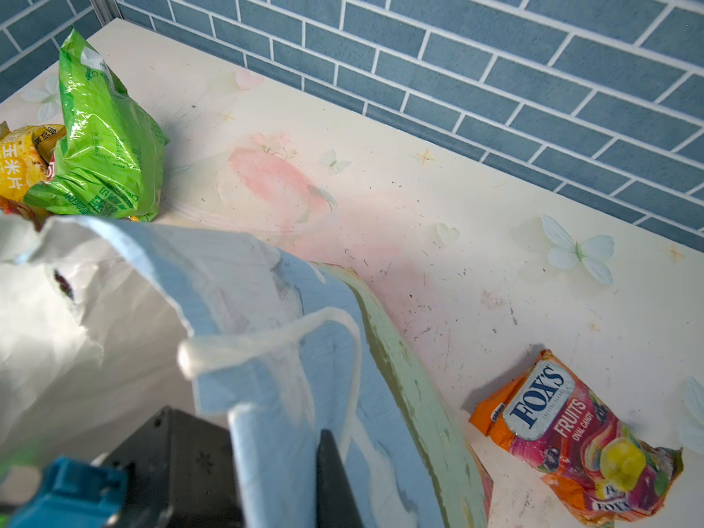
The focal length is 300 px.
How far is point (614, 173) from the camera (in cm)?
42.8
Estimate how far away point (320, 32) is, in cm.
46.8
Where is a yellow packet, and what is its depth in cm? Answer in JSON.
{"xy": [23, 147], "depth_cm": 37.6}
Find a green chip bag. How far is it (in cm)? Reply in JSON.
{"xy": [106, 180], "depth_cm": 32.8}
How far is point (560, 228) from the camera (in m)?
0.445
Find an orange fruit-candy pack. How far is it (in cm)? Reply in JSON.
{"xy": [546, 419], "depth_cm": 29.7}
